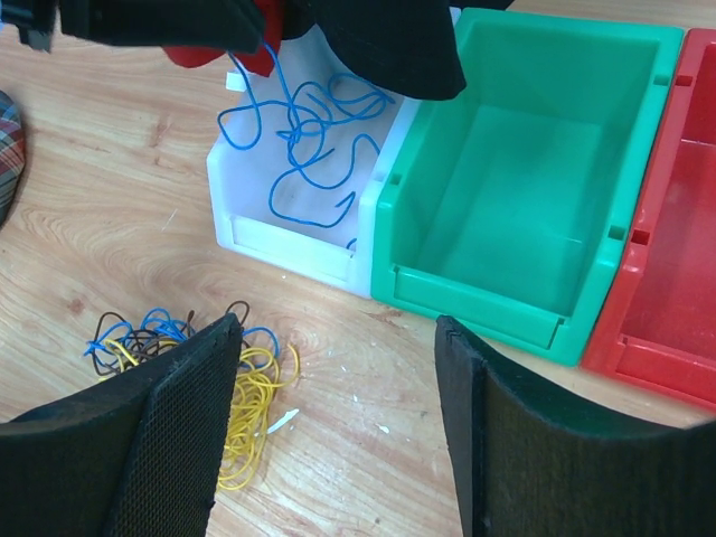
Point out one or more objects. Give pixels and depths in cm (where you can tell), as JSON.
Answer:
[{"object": "loose blue cable", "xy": [309, 134]}, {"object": "white bin", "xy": [290, 242], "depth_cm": 30.8}]

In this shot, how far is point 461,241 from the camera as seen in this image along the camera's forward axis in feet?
1.047

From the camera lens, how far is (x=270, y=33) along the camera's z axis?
11.33 inches

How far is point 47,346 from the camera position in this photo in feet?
1.271

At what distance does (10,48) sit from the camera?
55.8 centimetres

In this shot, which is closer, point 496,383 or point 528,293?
point 496,383

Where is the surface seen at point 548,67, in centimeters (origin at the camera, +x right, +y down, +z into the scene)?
(11.8, -12.4, 29.3)

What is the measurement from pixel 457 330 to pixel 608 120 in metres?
0.254

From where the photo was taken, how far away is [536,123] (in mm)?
334

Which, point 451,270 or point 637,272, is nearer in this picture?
point 637,272

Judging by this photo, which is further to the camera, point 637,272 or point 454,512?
point 454,512

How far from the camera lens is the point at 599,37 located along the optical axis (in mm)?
260

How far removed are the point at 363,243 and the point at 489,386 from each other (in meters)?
0.191

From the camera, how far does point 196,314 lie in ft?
1.178

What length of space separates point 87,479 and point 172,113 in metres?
0.437

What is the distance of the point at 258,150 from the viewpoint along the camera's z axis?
0.332m

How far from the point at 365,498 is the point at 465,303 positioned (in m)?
0.129

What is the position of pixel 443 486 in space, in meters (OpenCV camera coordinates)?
(0.049, 0.124, 0.274)
